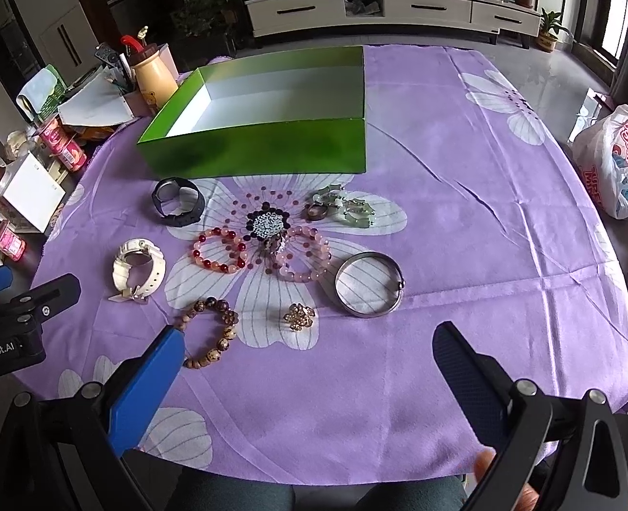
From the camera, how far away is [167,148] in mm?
304

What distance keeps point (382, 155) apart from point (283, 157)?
0.116m

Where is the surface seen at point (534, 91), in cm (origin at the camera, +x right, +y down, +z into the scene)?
(122.9, -88.2, 110.6)

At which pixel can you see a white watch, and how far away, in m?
(138,269), 0.293 m

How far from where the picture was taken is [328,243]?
0.277m

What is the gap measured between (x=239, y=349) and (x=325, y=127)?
21.6cm

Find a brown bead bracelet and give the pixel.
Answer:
[214,328]

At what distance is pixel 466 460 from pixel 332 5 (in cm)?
201.0

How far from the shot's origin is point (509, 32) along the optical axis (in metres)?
1.329

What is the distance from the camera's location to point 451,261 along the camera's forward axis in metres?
0.250

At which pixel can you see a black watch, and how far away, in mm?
(178,202), 335 mm

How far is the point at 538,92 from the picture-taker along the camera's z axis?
1096 mm

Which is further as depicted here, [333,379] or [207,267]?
[207,267]

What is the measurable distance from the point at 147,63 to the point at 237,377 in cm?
51.7

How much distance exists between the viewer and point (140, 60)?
366mm

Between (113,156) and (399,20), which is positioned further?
(399,20)

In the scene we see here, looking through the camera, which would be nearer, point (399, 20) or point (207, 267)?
point (207, 267)

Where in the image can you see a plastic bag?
[614,159]

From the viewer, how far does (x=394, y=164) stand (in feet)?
1.042

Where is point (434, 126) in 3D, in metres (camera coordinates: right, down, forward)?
(0.161, -0.168, 0.343)

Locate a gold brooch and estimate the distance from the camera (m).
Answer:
(298, 316), 0.232 m

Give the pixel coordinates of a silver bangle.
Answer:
(369,283)

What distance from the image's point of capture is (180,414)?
0.211 meters
